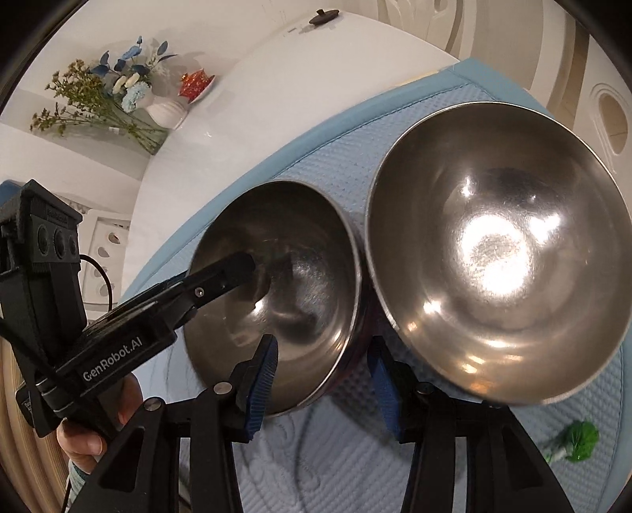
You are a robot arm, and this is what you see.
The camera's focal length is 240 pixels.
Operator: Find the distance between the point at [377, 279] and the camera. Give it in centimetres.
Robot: 8 centimeters.
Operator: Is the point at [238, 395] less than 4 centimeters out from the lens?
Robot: Nope.
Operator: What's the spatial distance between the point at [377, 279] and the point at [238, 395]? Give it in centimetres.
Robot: 6 centimeters.
